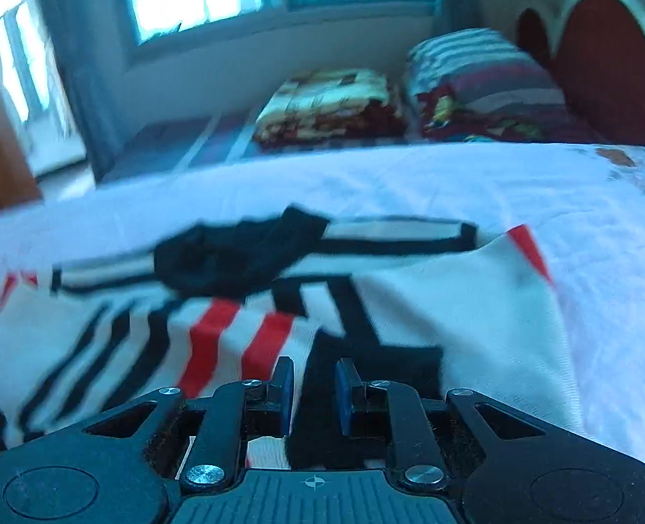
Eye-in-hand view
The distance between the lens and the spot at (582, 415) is 157mm.
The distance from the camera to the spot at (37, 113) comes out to 2902mm.
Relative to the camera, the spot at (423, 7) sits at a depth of 1443mm.
